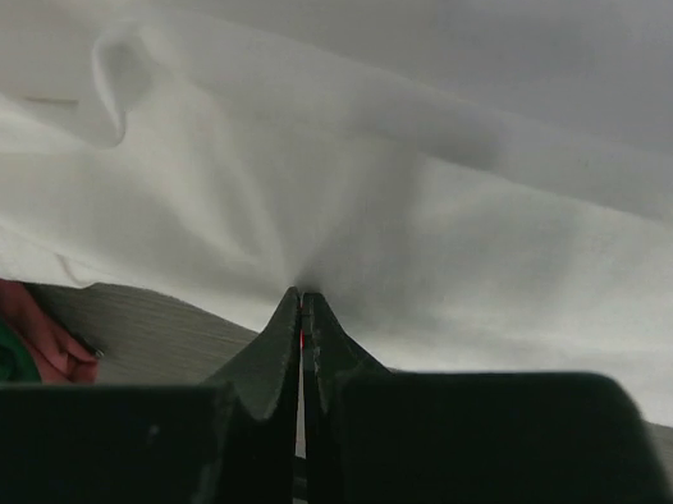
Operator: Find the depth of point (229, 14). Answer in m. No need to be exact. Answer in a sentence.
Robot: From the viewpoint of this photo, point (229, 14) is 0.09 m away.
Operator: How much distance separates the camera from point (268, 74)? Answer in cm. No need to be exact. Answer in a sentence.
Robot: In this image, the depth of point (268, 74) is roughly 9 cm.
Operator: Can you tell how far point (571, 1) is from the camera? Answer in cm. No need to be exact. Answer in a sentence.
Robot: The estimated depth of point (571, 1) from the camera is 8 cm.
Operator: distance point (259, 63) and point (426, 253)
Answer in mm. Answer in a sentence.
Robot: Between point (259, 63) and point (426, 253), the distance is 57 mm.
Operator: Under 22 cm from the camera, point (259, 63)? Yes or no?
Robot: yes
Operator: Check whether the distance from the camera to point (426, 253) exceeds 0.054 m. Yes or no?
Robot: yes
